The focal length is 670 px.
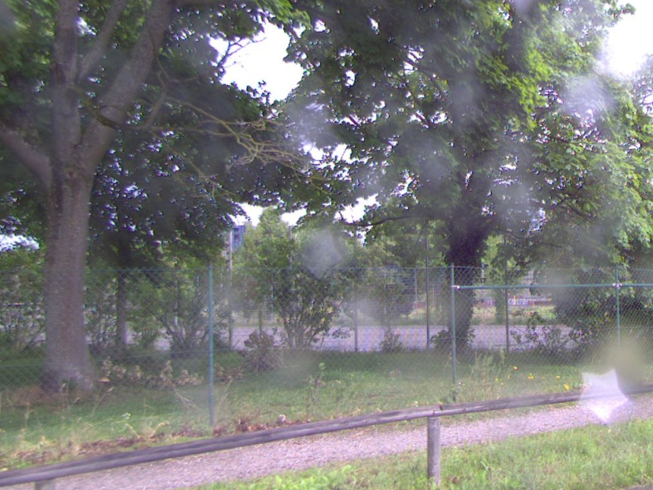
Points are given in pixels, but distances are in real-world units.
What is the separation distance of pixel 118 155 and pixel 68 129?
20.0ft

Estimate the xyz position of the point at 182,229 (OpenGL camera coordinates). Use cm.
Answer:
(-368, 39, -1878)

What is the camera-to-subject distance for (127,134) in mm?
15879

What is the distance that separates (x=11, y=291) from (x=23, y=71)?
705 inches

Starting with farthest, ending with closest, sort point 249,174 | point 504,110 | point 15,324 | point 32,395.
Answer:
1. point 15,324
2. point 249,174
3. point 32,395
4. point 504,110

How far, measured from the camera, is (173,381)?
11.8 m

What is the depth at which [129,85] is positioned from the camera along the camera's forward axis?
1131 cm

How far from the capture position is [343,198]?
18.5 m

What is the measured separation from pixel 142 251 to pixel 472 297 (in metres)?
8.70

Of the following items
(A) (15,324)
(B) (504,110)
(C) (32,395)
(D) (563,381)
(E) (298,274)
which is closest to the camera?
(D) (563,381)

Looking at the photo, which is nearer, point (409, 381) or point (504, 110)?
point (504, 110)

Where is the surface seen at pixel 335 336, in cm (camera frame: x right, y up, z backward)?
(32, -253, -1947)

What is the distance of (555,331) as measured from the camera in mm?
17636

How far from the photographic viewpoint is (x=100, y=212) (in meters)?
16.9

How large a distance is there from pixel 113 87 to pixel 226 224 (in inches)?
354

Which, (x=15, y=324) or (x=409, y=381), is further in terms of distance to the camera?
(x=15, y=324)

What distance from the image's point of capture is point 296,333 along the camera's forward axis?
19736mm

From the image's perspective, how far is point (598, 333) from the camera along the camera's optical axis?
45.1ft

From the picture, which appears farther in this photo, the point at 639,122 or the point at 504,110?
the point at 639,122

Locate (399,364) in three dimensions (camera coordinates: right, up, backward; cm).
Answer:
(149, -234, -1357)

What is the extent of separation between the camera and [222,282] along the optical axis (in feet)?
76.0

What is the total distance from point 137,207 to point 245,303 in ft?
21.3

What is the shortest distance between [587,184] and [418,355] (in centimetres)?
555
